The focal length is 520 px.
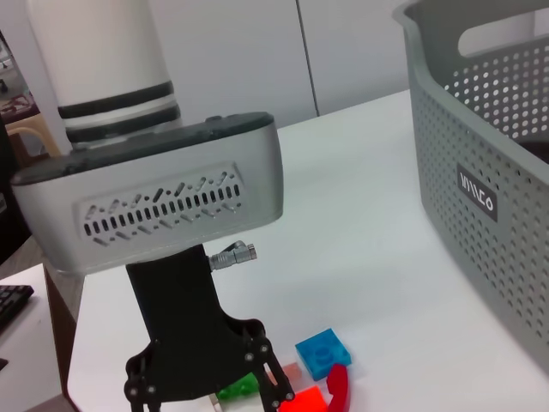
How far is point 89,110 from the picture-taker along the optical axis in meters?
0.226

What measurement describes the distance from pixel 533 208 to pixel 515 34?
2.063 ft

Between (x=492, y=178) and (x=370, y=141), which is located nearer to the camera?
(x=492, y=178)

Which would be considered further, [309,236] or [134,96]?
[309,236]

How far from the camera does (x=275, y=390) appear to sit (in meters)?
0.310

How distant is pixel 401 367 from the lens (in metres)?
0.376

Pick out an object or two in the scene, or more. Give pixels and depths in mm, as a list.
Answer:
- green block (238,390): 384 mm

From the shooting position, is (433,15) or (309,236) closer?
(433,15)

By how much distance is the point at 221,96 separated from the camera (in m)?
0.783

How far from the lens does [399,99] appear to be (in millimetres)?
763

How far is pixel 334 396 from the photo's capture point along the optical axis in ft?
1.161

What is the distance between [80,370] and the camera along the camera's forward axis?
0.448 metres

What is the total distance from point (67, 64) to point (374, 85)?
0.651 metres

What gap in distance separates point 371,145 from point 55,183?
0.507m

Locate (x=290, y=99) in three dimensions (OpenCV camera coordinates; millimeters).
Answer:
(16, -169, 801)

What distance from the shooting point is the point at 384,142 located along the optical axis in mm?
662

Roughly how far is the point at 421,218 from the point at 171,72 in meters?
0.434

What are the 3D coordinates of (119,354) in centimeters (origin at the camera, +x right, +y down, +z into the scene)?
(-13.8, 12.6, 45.3)
